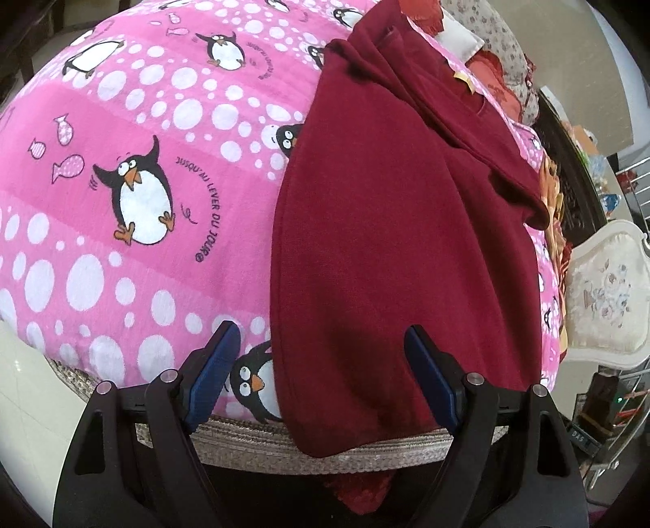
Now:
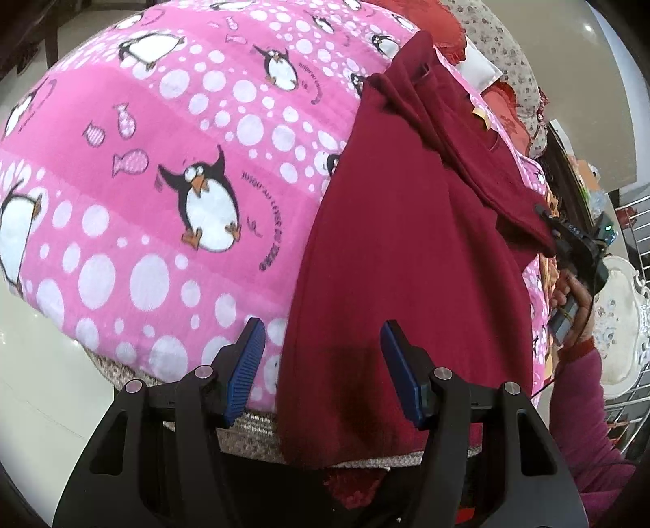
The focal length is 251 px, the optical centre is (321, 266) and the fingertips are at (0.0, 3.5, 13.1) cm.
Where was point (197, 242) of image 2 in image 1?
[130, 237]
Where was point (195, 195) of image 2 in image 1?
[128, 189]
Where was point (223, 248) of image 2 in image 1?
[156, 240]
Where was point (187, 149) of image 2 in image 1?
[122, 145]
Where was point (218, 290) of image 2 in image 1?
[153, 286]
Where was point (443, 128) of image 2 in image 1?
[416, 88]
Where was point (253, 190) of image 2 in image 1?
[189, 175]
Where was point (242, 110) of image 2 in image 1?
[180, 97]
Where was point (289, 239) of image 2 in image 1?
[229, 223]
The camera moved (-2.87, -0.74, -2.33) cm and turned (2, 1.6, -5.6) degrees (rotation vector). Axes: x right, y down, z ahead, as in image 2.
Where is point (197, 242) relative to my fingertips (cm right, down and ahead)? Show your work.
In image 1: (130, 237)
Lens distortion: too large to triangulate
Estimated depth ≈ 11.1 cm
Right of the camera ≈ -6.0 cm
Down from the camera ≈ -1.2 cm
From the fingertips = (right, down, depth) − fingertips = (-6.0, -1.2, 11.1) − (0.0, 3.5, 13.1) = (-6.0, -4.7, -2.0) cm
Would the fingertips close on that exact spot? no
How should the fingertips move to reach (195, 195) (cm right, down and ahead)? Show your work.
In image 1: (128, 189)
Lens distortion: too large to triangulate
Estimated depth ≈ 11.3 cm
Right of the camera ≈ -6.5 cm
Down from the camera ≈ -3.6 cm
From the fingertips = (right, down, depth) − fingertips = (-6.5, -3.6, 11.3) − (0.0, 3.5, 13.1) = (-6.5, -7.1, -1.8) cm
Would the fingertips close on that exact spot? no
